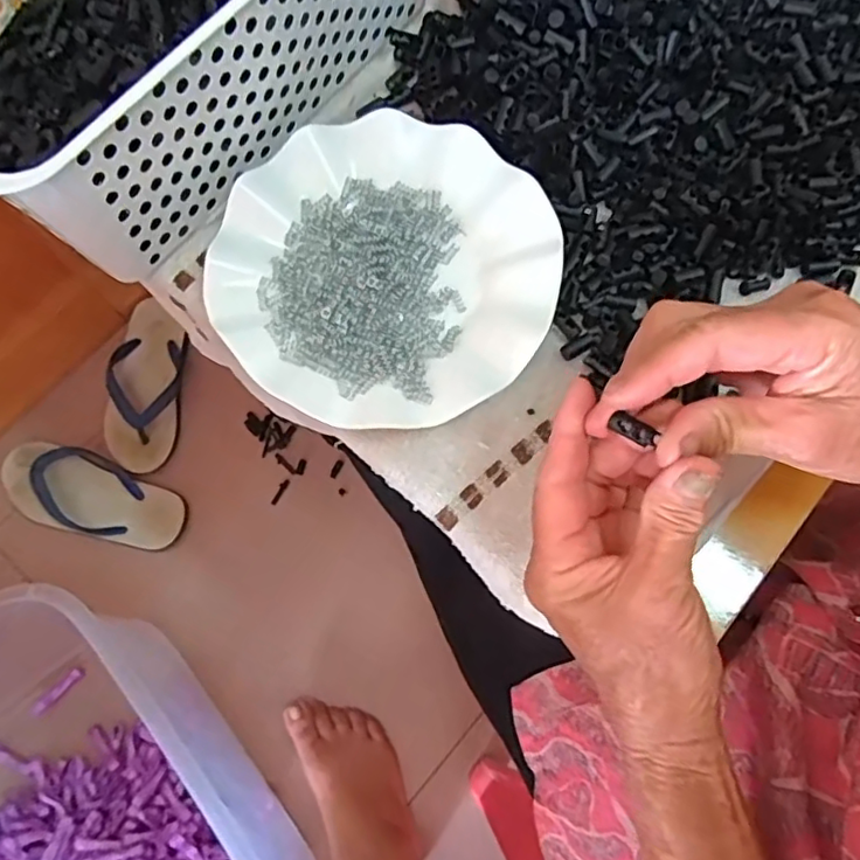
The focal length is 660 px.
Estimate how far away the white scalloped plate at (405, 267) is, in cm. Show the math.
Edge pixels: (205, 267), (563, 267)
True size ≈ 19.8 cm
Size in the image = 563 − 205 = 358 px
Depth = focal length × true size ÷ size in the image = 660 × 19.8 ÷ 358 = 36.5 cm
